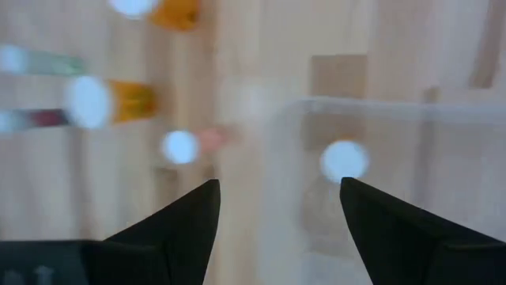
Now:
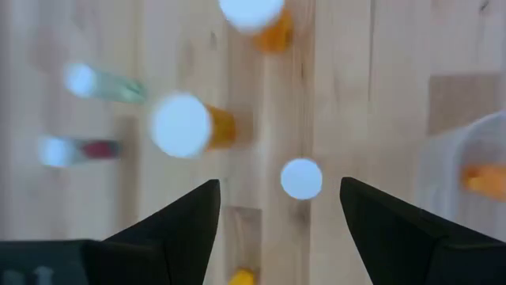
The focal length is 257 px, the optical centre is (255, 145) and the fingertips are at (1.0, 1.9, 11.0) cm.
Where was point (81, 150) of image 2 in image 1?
[30, 119]
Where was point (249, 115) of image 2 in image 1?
[166, 88]
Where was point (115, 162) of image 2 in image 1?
[66, 128]
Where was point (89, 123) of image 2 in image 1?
[41, 94]
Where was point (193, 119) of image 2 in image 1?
[94, 96]
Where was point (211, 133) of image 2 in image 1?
[118, 107]
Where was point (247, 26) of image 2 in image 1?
[133, 14]
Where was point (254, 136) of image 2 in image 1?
[172, 107]
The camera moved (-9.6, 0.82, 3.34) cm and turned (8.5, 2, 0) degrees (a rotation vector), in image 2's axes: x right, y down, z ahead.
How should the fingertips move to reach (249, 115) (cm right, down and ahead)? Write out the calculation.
Match in image 1: (166, 88)
Lens distortion: small
Corrected for the turn = (166, 88) rotated by (-8.5, -2, 0) degrees = (158, 127)
Disparity in x = 158 - 249 = -91 px
Pixels from centre = 158 - 255 = -97 px
Depth = (focal length * move right - pixels from centre * move ahead) / disparity = (257 * (-9.6) - (-97) * 3.34) / (-91) = (-2467.2 - (-323.98)) / (-91) = -2143.22 / (-91) = 23.6 cm
Right of the camera = (x - centre x) * depth / focal length = (249 - 255) * 23.6 / 257 = -0.6 cm
Down from the camera = (y - centre y) * depth / focal length = (115 - 145) * 23.6 / 257 = -2.8 cm
Offset = (right, down, depth) - fingertips = (-0.6, -2.8, 23.6) - (1.0, 1.9, 11.0) = (-1.6, -4.7, 12.6) cm
If I closed now, would that point be between the fingertips? no
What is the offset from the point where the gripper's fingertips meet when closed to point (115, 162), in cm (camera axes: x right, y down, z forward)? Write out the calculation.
Match in image 1: (66, 128)
Lens distortion: small
Corrected for the turn = (66, 128) rotated by (-8.5, -2, 0) degrees = (52, 166)
Disparity in x = 52 - 115 = -63 px
Pixels from centre = 52 - 255 = -203 px
Depth = (focal length * move right - pixels from centre * move ahead) / disparity = (257 * (-9.6) - (-203) * 3.34) / (-63) = (-2467.2 - (-678.02)) / (-63) = -1789.18 / (-63) = 28.4 cm
Right of the camera ~ -15.7 cm
Down from the camera ~ 1.9 cm
Offset = (right, down, depth) - fingertips = (-15.7, 1.9, 28.4) - (1.0, 1.9, 11.0) = (-16.7, 0.0, 17.4) cm
If I closed now, would that point be between the fingertips? no
